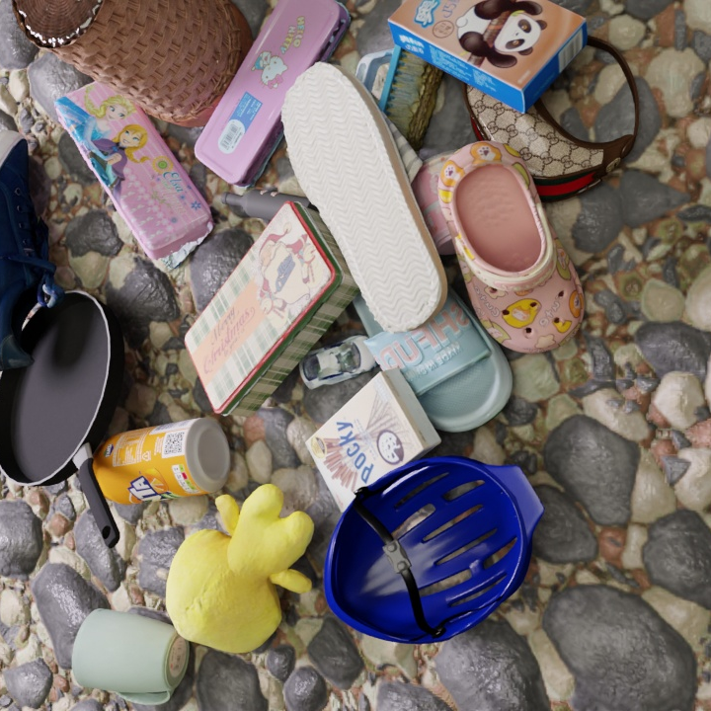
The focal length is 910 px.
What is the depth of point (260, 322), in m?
0.872
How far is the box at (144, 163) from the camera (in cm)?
101.7
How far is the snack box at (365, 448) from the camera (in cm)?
85.4
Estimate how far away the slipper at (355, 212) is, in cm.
82.0
